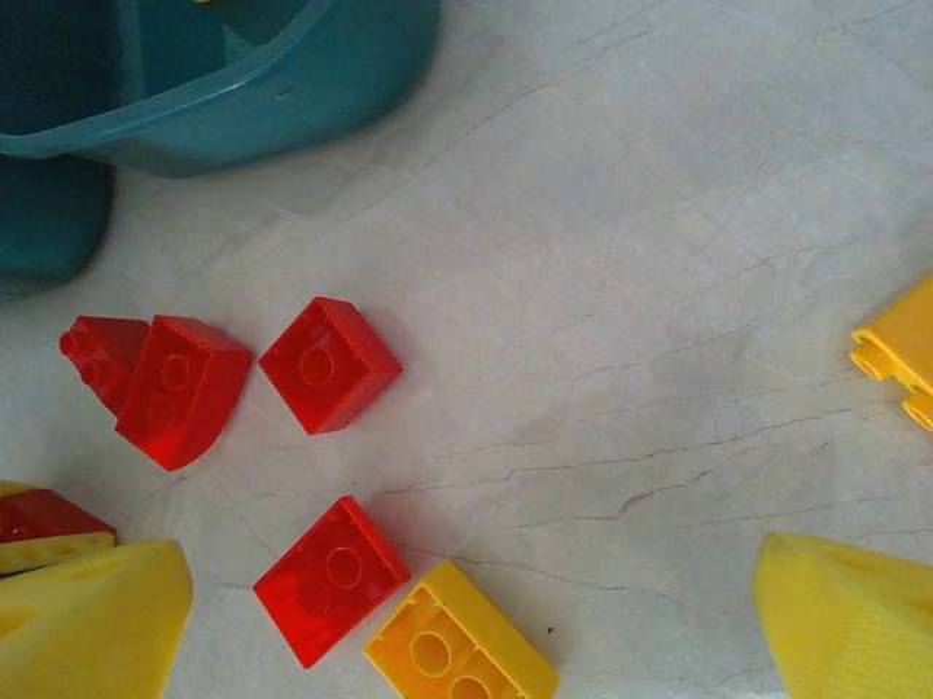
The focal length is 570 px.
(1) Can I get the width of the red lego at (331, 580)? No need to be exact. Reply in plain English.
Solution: Edge to edge, the red lego at (331, 580) spans 3 cm.
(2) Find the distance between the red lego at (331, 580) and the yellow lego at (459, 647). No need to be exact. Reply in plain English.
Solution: Straight-line distance, the red lego at (331, 580) to the yellow lego at (459, 647): 4 cm.
